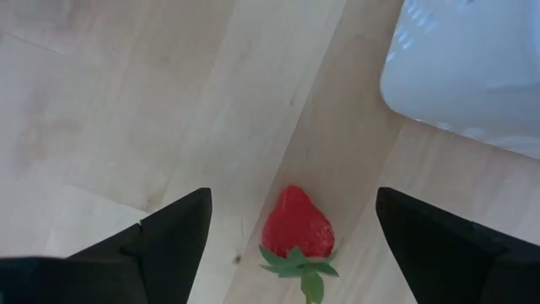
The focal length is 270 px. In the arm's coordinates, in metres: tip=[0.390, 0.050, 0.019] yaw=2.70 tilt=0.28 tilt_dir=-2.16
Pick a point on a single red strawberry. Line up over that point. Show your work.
Single red strawberry: pixel (296, 224)
Going straight down, the gripper lands at: (293, 195)
Error right in the image ≈ 0.000 m
Error up in the image ≈ -0.010 m
Image right, in the arm's axes = (cos(yaw), sin(yaw)) = (cos(2.70), sin(2.70)) = (-0.904, 0.427)
Image up, in the arm's axes = (-sin(yaw), cos(yaw)) = (-0.427, -0.904)
Move = error right × image right + error up × image up = 0.000 × (-0.904, 0.427) + (-0.010) × (-0.427, -0.904) = (0.004, 0.009) m
New position = tip + move = (0.390, 0.050) + (0.004, 0.009) = (0.394, 0.059) m
Length of the move = √(0.004² + 0.009²) = 0.010 m
Lined up already (within 0.02 m)? 0.010 < 0.02, so yes
